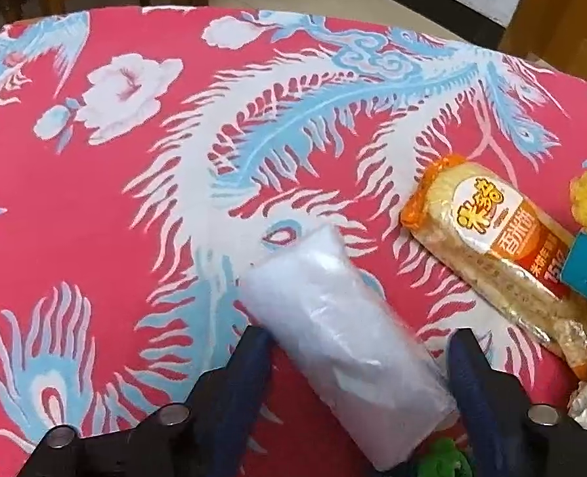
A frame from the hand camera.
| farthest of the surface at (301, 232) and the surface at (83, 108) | surface at (83, 108) |
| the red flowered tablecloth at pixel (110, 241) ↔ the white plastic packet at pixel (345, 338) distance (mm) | 102 |
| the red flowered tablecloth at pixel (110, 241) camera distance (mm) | 151 |
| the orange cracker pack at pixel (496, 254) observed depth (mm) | 127 |
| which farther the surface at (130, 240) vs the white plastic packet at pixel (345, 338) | surface at (130, 240) |
